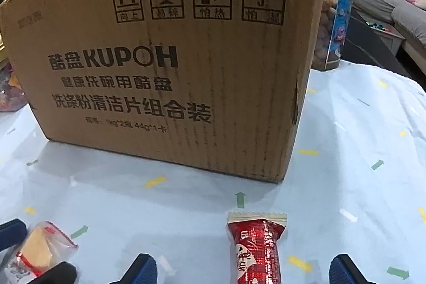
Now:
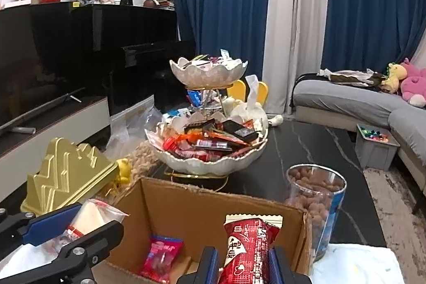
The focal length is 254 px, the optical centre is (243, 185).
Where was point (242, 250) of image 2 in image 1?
moved
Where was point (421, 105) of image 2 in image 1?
out of view
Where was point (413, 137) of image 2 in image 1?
[420, 28]
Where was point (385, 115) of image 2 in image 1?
[389, 9]
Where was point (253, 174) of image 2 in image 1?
hidden
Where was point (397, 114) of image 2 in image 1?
[401, 9]
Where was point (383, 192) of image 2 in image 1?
hidden
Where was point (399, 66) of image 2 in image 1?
out of view
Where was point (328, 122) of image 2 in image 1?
hidden
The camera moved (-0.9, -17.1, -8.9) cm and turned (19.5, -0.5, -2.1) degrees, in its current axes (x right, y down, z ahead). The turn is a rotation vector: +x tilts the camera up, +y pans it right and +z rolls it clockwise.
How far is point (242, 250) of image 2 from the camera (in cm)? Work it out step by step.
Match in image 1: it moved, so can't triangulate
Depth by eye ≈ 11.9 cm
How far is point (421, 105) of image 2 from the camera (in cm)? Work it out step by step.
Match in image 1: out of view, so can't triangulate
Depth by eye ≈ 165.8 cm
